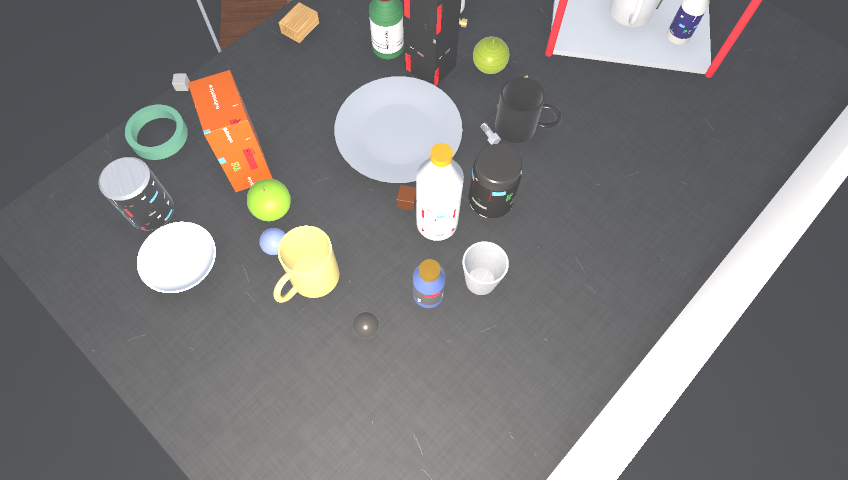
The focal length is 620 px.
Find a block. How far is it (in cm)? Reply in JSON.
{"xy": [299, 22], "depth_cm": 114.6}
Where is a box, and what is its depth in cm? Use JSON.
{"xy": [229, 129], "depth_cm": 88.9}
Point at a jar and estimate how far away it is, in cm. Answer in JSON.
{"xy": [495, 180], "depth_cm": 91.2}
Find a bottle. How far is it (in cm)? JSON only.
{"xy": [428, 284], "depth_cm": 87.7}
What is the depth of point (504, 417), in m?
0.884
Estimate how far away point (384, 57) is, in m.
1.147
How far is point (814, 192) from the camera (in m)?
0.719
